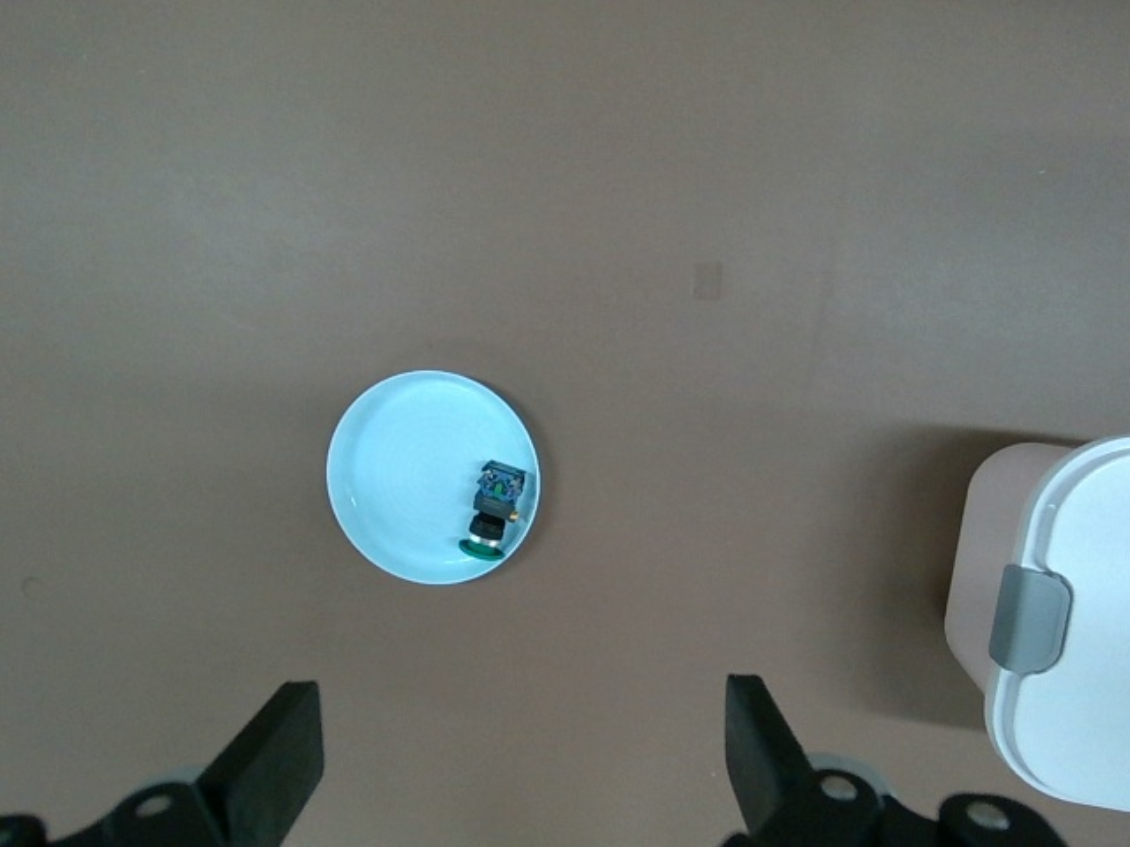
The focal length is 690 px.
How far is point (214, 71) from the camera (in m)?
0.565
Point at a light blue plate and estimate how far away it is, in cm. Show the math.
Position in the image: (396, 475)
Edges: (327, 478), (541, 478)
Span in pixels = 541 - 327 = 214 px
Physical span: about 18.6 cm
Distance from the camera = focal length * physical span / span in pixels = 690 * 18.6 / 214 = 60.0 cm
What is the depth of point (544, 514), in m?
0.591
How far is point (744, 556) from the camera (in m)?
0.580
